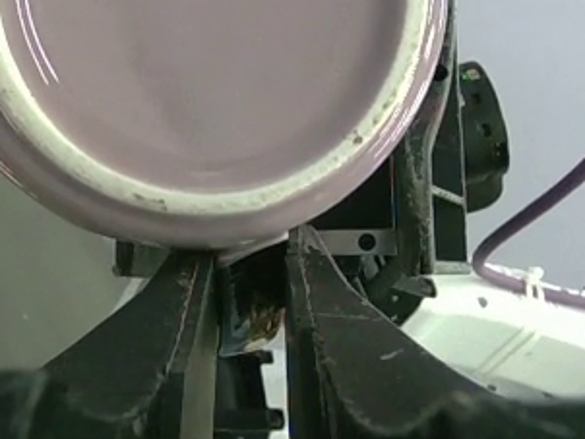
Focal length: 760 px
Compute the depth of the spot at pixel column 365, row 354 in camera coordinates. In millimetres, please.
Looks like 86 mm.
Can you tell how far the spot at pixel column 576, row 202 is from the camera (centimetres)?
The spot at pixel column 576, row 202 sits about 77.5 cm away.
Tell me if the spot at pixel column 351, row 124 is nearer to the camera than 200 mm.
Yes.
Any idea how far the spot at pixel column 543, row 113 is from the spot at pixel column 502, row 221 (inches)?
About 4.6 in.
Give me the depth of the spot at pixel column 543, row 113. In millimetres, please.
Maybe 744 mm.
